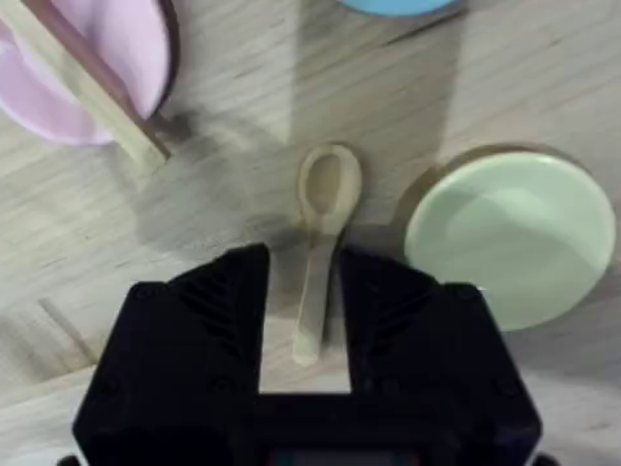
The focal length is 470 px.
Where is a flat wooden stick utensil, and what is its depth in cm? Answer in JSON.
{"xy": [89, 80], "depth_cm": 17.2}
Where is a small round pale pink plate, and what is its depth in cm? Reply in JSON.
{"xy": [26, 88], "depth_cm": 18.4}
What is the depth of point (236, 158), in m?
0.195
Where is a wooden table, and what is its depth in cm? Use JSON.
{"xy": [606, 78], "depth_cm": 16.9}
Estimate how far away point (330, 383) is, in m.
0.243
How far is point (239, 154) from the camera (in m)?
0.194
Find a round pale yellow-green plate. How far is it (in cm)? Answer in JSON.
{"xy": [511, 233], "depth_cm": 19.4}
